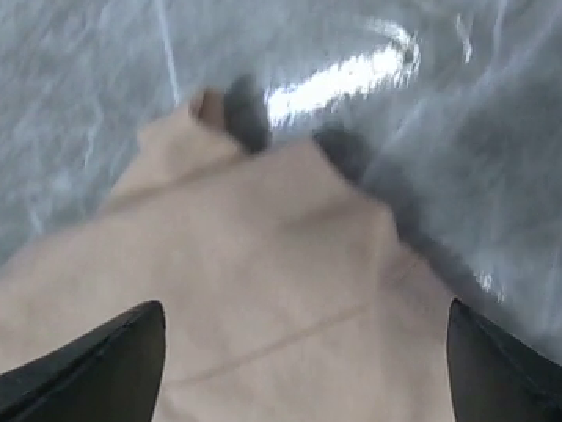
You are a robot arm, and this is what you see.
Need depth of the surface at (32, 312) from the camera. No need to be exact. Somewhere near 213 millimetres.
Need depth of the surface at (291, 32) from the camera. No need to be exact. Somewhere near 172 millimetres.
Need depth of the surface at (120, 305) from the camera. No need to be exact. Somewhere near 205 millimetres.
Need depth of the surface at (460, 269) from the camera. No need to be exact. Somewhere near 171 millimetres.
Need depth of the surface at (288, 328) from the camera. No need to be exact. Somewhere near 197 millimetres.
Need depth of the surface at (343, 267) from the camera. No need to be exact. Somewhere near 183 millimetres.
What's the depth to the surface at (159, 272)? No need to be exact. Around 194 millimetres.
